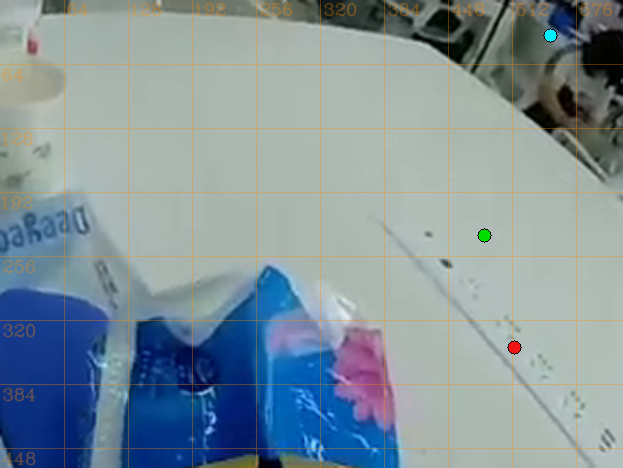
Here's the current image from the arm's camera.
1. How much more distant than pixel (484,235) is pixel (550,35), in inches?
66.6 inches.
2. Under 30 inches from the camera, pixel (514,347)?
Yes.
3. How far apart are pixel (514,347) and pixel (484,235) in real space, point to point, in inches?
5.3 inches.
